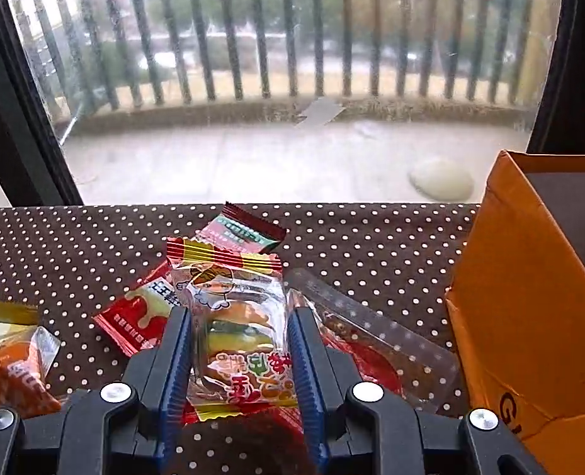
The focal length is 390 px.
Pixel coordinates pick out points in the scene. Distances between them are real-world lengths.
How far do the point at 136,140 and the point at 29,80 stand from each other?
0.566 ft

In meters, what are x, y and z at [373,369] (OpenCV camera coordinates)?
(0.045, 0.071, 0.201)

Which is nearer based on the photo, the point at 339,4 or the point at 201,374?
the point at 201,374

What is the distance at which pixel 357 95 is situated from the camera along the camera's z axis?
1.463ft

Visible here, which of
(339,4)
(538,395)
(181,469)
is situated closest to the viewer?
(538,395)

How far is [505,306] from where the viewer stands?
0.168 meters

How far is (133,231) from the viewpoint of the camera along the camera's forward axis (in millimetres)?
284

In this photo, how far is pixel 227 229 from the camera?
271mm

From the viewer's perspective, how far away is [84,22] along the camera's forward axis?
1.167 feet

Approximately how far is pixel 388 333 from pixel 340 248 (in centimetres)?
7.7

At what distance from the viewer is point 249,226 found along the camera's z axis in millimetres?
276

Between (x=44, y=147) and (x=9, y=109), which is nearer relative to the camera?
(x=9, y=109)

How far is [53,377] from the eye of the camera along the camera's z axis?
19.6cm

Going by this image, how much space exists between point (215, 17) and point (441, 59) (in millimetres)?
264

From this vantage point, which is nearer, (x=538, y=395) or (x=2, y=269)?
(x=538, y=395)

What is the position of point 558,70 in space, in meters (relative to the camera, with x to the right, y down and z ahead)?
(0.322, -0.187, 0.351)

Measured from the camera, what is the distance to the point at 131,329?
21.8 cm

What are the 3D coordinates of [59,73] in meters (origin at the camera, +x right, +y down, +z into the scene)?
(-0.288, -0.206, 0.397)

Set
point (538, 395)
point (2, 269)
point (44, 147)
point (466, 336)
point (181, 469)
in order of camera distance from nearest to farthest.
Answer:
point (538, 395) → point (181, 469) → point (466, 336) → point (2, 269) → point (44, 147)

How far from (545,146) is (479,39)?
15.6 centimetres

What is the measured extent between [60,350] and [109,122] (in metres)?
0.351

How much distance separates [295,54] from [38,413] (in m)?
0.414

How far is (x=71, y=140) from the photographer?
47.5 cm
